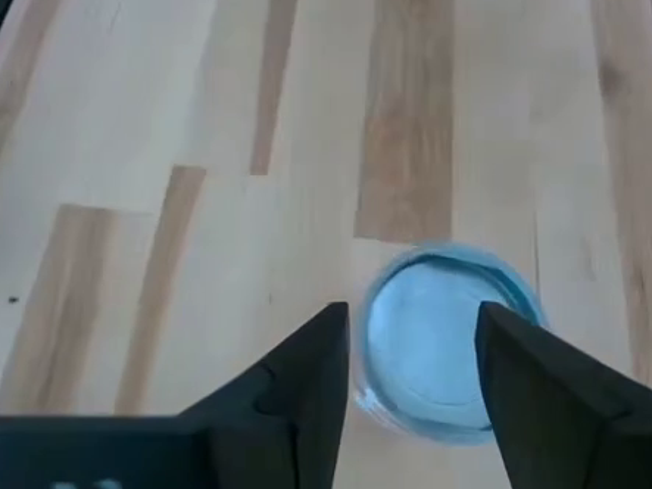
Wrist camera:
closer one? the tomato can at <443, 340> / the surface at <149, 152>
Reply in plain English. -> Between the tomato can at <443, 340> and the surface at <149, 152>, the one that comes first in depth is the tomato can at <443, 340>.
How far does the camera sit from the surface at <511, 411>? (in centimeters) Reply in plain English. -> From the lens, the surface at <511, 411> is about 8.2 cm away.
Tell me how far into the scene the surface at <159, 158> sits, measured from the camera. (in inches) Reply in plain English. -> The distance between the lens and the surface at <159, 158> is 9.1 in.
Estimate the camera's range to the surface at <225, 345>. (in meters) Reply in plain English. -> Measured from the camera, the surface at <225, 345> is 0.203 m away.
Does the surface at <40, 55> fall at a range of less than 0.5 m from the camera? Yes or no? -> yes
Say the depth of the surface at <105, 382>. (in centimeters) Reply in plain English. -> The camera sees the surface at <105, 382> at a depth of 19.6 cm.
